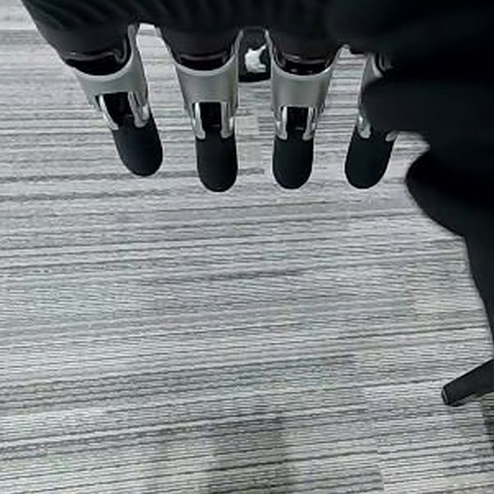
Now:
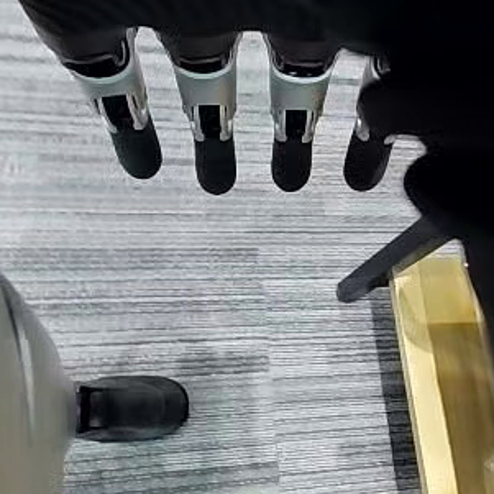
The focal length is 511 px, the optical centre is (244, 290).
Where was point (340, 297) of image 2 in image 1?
[448, 402]
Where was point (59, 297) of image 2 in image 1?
[164, 422]
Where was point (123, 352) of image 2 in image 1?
[232, 476]
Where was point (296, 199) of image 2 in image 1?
[384, 298]
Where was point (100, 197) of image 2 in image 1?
[196, 316]
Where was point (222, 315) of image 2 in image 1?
[326, 430]
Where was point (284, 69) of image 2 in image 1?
on the gripper
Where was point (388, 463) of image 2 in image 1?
out of view
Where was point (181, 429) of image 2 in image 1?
out of view
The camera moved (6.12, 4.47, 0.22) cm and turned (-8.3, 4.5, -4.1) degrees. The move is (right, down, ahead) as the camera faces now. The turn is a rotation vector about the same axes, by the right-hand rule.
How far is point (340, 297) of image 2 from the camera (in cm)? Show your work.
Match in image 1: (448, 402)
Lens distortion: small
With the camera's turn undone = (448, 402) rotated by (8.3, -4.5, 4.1) degrees = (393, 336)
Parallax in x = 393 − 340 = 53 px
Pixels from centre = 393 − 244 = 149 px
Depth = (focal length × move right − pixels from centre × move ahead) ÷ parallax = (511 × 6.12 − 149 × 0.22) ÷ 53 = (3127.32 − 32.78) ÷ 53 = 3094.54 ÷ 53 = 58.4 cm
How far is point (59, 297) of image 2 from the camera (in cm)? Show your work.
Match in image 1: (164, 422)
Lens distortion: small
With the camera's turn undone = (164, 422) rotated by (8.3, -4.5, 4.1) degrees = (118, 339)
Parallax in x = 118 − 59 = 59 px
Pixels from centre = 118 − 244 = -126 px
Depth = (focal length × move right − pixels from centre × move ahead) ÷ parallax = (511 × 6.12 − (-126) × 0.22) ÷ 59 = (3127.32 − (-27.72)) ÷ 59 = 3155.04 ÷ 59 = 53.5 cm
